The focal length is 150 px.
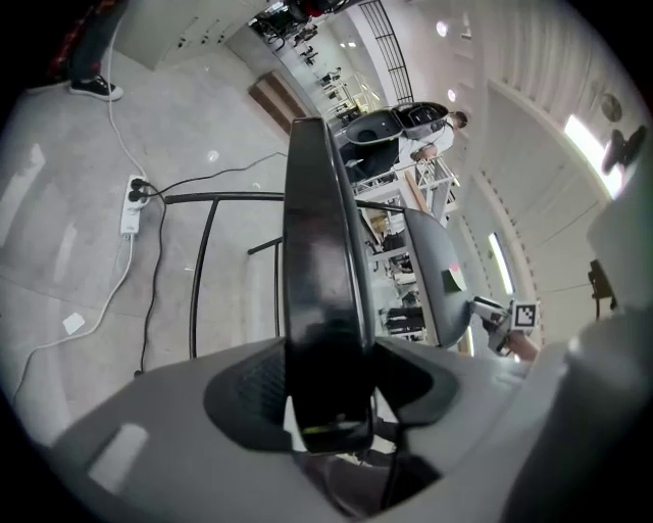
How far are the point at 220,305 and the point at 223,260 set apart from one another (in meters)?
0.169

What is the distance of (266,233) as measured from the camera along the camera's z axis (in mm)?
757

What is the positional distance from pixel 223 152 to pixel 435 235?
101.6 centimetres

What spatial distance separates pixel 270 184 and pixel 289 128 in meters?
0.849

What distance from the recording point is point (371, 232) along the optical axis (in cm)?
339.5

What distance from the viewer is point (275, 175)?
95.7 centimetres

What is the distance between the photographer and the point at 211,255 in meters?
0.476

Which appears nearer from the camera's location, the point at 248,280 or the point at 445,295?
the point at 445,295

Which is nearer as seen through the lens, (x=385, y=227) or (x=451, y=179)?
(x=451, y=179)

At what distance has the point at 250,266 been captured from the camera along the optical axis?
2.057 feet

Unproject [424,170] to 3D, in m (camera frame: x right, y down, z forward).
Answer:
(1.703, -1.651, 2.278)

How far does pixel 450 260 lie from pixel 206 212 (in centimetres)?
90.5

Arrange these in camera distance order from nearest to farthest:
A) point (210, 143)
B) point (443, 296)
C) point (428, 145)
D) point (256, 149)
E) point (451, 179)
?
point (443, 296) → point (210, 143) → point (256, 149) → point (428, 145) → point (451, 179)

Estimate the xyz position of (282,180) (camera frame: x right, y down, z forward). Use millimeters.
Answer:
(-347, -585, 1004)

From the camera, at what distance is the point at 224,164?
59.3 cm

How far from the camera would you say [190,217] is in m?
0.426

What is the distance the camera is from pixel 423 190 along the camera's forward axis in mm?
2329
